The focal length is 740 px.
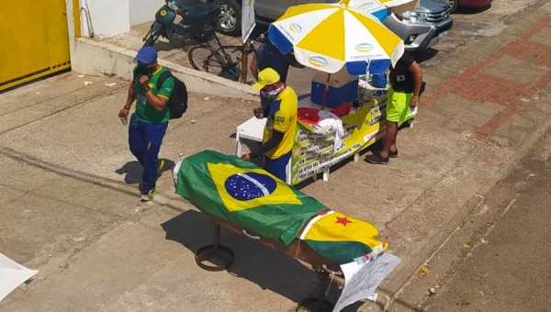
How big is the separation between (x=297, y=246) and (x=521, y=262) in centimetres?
294

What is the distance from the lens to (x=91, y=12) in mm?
12055

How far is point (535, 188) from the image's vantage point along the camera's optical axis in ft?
30.9

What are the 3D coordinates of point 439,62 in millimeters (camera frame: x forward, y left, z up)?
(13062, -2880, 1638)

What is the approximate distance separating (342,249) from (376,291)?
130 cm

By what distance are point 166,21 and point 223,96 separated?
186cm

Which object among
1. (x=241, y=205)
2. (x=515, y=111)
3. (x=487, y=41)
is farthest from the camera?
(x=487, y=41)

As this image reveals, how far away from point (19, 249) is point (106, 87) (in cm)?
488

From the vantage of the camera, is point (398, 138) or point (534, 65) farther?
point (534, 65)

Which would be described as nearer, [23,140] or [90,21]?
[23,140]

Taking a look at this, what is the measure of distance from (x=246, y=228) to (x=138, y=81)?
221 centimetres

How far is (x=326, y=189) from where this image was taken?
8664 millimetres

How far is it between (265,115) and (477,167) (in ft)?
11.2

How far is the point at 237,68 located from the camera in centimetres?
1191

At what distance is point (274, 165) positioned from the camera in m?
7.68

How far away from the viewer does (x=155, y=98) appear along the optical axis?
7449 millimetres

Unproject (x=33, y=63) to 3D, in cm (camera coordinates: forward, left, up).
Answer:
(1155, 376, 143)

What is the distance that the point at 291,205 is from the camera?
627 cm

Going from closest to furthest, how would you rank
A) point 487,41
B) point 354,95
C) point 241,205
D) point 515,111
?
point 241,205 → point 354,95 → point 515,111 → point 487,41

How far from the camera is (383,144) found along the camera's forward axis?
960cm

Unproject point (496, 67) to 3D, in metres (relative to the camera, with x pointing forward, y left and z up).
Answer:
(13.09, -3.89, 1.56)

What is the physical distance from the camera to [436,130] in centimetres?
1052
